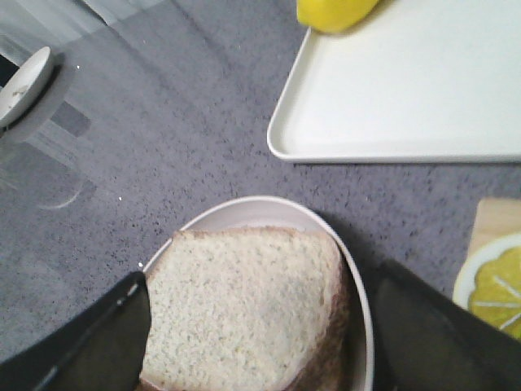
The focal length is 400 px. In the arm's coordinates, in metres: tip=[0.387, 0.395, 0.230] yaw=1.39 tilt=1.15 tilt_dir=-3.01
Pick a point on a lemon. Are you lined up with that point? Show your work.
Lemon: at (331, 16)
Where the gripper would land, going straight down: (382, 364)
Error right in the image ≈ 0.017 m, after correcting for the viewing angle (in raw pixels, the point is left of the landing spot)
Error up in the image ≈ 0.264 m
Image right, in the arm's axes = (cos(yaw), sin(yaw)) = (cos(1.39), sin(1.39)) = (0.180, 0.984)
Image up, in the arm's axes = (-sin(yaw), cos(yaw)) = (-0.984, 0.180)
Move = error right × image right + error up × image up = 0.017 × (0.180, 0.984) + 0.264 × (-0.984, 0.180) = (-0.257, 0.064) m
New position = tip + move = (0.387, 0.395) + (-0.257, 0.064) = (0.130, 0.459) m
Length of the move = √((-0.257)² + 0.064²) = 0.265 m
Lined up (within 0.02 m)? 0.265 ≥ 0.02, so no
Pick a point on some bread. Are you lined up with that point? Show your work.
Bread: at (248, 301)
Where the gripper would land, going straight down: (382, 364)
Error right in the image ≈ -0.055 m
Error up in the image ≈ 0.037 m
Image right, in the arm's axes = (cos(yaw), sin(yaw)) = (cos(1.39), sin(1.39)) = (0.180, 0.984)
Image up, in the arm's axes = (-sin(yaw), cos(yaw)) = (-0.984, 0.180)
Move = error right × image right + error up × image up = -0.055 × (0.180, 0.984) + 0.037 × (-0.984, 0.180) = (-0.046, -0.047) m
New position = tip + move = (0.387, 0.395) + (-0.046, -0.047) = (0.341, 0.348) m
Length of the move = √((-0.046)² + (-0.047)²) = 0.066 m
Lined up (within 0.02 m)? 0.066 ≥ 0.02, so no
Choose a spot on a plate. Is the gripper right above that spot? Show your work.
Plate: at (257, 211)
Where the gripper would land, going straight down: (382, 364)
Error right in the image ≈ -0.068 m
Error up in the image ≈ 0.114 m
Image right, in the arm's axes = (cos(yaw), sin(yaw)) = (cos(1.39), sin(1.39)) = (0.180, 0.984)
Image up, in the arm's axes = (-sin(yaw), cos(yaw)) = (-0.984, 0.180)
Move = error right × image right + error up × image up = -0.068 × (0.180, 0.984) + 0.114 × (-0.984, 0.180) = (-0.124, -0.046) m
New position = tip + move = (0.387, 0.395) + (-0.124, -0.046) = (0.263, 0.349) m
Length of the move = √((-0.124)² + (-0.046)²) = 0.132 m
Lined up (within 0.02 m)? 0.132 ≥ 0.02, so no
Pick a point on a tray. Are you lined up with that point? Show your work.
Tray: at (418, 85)
Where the gripper would land, going straight down: (382, 364)
Error right in the image ≈ 0.054 m
Error up in the image ≈ 0.172 m
Image right, in the arm's axes = (cos(yaw), sin(yaw)) = (cos(1.39), sin(1.39)) = (0.180, 0.984)
Image up, in the arm's axes = (-sin(yaw), cos(yaw)) = (-0.984, 0.180)
Move = error right × image right + error up × image up = 0.054 × (0.180, 0.984) + 0.172 × (-0.984, 0.180) = (-0.160, 0.084) m
New position = tip + move = (0.387, 0.395) + (-0.160, 0.084) = (0.227, 0.479) m
Length of the move = √((-0.160)² + 0.084²) = 0.181 m
Lined up (within 0.02 m)? 0.181 ≥ 0.02, so no
